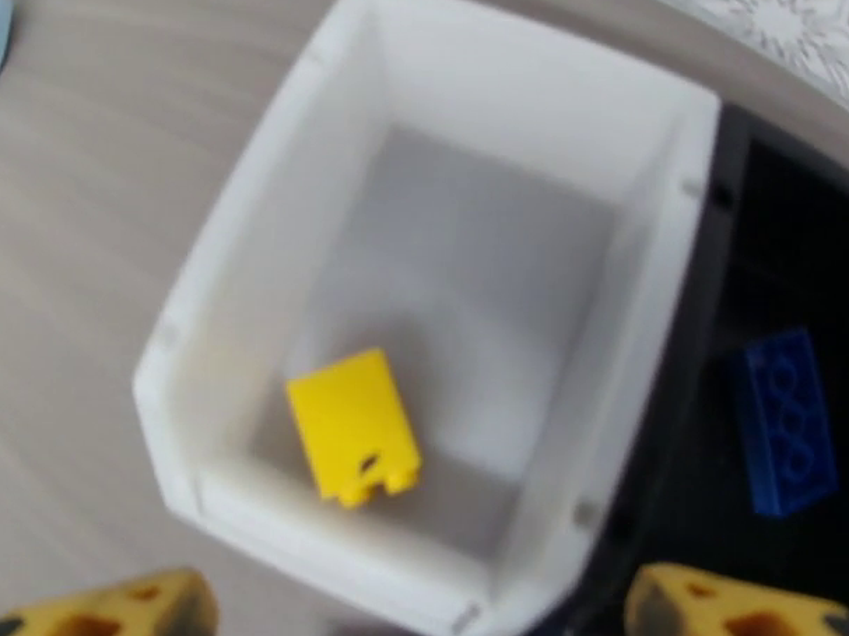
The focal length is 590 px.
Would a sideways shift to the camera's left take the gripper toward or away from the blue lego at (x=786, y=422)?
away from
Which side of the blue lego at (x=786, y=422) is the midpoint between the blue lego at (x=786, y=422) and the yellow lego at (x=353, y=427), left or right?
left
Which half of the photo, left or right, would you crop off to keep the part of the black bin at (x=838, y=308)?
left
If I pad the canvas so the black bin at (x=838, y=308) ends up centred, which side needs the extra padding, left or right?
right
